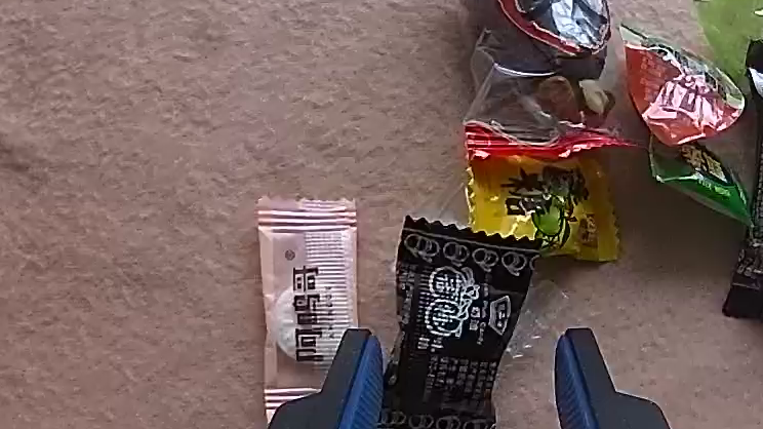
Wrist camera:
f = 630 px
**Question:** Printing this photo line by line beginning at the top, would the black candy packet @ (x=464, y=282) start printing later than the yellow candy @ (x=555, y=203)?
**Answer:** Yes

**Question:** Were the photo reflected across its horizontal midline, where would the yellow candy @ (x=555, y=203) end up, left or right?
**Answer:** Right

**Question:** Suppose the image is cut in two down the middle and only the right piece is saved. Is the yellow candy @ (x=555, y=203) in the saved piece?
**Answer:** Yes

